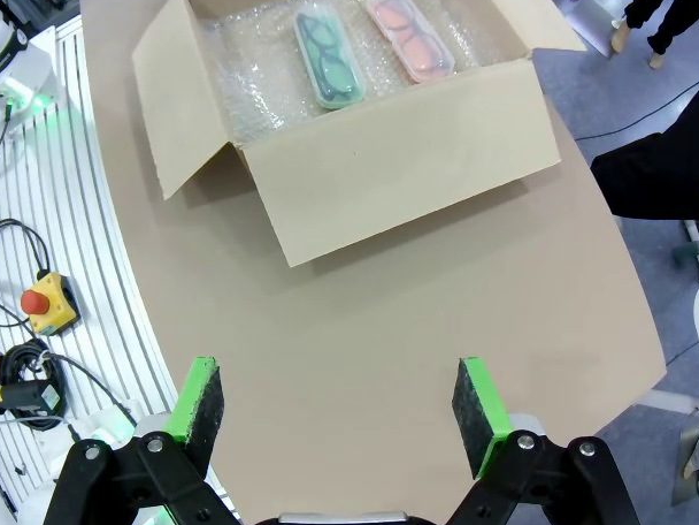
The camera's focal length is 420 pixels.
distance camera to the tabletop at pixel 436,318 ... 18 in.
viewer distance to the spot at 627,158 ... 38 in.
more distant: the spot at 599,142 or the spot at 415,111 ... The spot at 599,142.
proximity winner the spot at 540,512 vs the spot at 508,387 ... The spot at 508,387.
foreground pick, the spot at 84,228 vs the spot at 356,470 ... The spot at 356,470.
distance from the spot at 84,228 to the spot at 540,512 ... 61 in.
